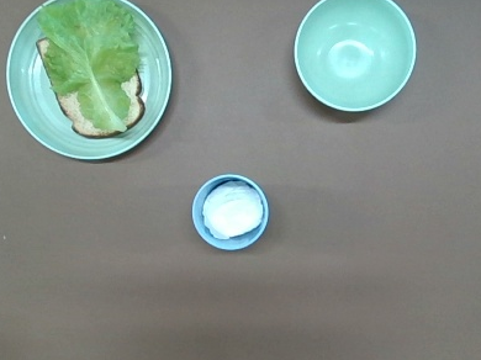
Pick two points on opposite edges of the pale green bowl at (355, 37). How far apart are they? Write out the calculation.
Real size ≈ 13.5 cm
Edges: (294, 50), (415, 50)
Size in the image = 415 - 294 = 121 px
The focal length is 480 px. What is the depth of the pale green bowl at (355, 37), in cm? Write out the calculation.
Distance = focal length · real size / size in the image = 480 · 13.5 / 121 = 53.6 cm
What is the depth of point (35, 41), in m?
0.572
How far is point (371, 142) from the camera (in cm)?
58.8
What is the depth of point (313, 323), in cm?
60.5
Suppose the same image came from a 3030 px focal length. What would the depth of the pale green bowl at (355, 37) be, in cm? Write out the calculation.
Distance = focal length · real size / size in the image = 3030 · 13.5 / 121 = 338.1 cm
